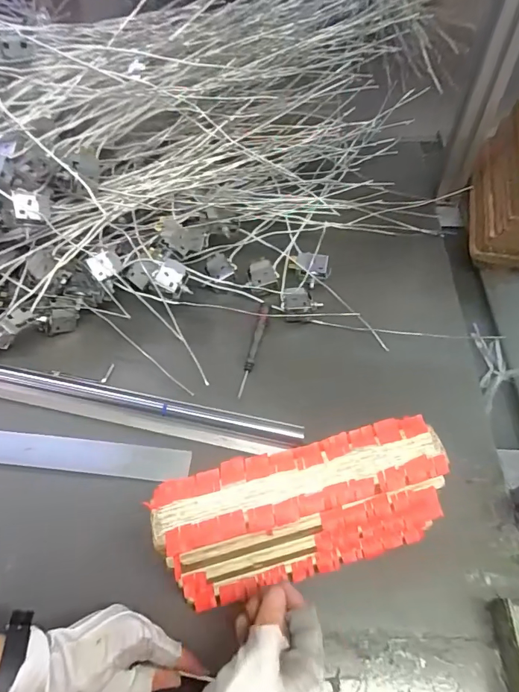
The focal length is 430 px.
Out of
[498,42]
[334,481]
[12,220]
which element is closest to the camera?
[334,481]

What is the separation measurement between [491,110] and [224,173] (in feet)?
1.29

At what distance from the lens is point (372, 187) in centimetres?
68.2

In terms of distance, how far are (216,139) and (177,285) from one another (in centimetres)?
20.5

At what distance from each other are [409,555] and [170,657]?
0.24 metres

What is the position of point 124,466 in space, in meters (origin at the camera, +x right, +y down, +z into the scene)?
(-0.153, 0.136, 0.482)

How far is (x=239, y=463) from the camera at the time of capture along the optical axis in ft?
1.17

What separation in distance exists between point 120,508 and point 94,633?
144mm

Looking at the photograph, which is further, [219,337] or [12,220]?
[219,337]

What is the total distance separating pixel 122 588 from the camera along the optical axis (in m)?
0.43

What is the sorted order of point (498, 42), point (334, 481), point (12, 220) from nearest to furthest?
point (334, 481)
point (12, 220)
point (498, 42)

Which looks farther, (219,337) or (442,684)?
(219,337)

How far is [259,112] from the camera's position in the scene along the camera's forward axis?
62.1cm

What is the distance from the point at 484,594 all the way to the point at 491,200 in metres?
0.50

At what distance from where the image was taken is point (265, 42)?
0.54 metres

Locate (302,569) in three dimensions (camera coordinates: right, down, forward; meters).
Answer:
(0.041, 0.212, 0.408)

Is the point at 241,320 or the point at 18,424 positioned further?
the point at 241,320

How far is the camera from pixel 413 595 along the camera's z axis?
1.344 ft

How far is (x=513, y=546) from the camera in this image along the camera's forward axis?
1.385ft

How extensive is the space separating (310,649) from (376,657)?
113mm

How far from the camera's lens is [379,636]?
38.9 centimetres

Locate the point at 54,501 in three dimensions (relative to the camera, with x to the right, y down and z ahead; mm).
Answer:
(-226, 172, 471)

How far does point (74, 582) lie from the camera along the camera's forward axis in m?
0.43
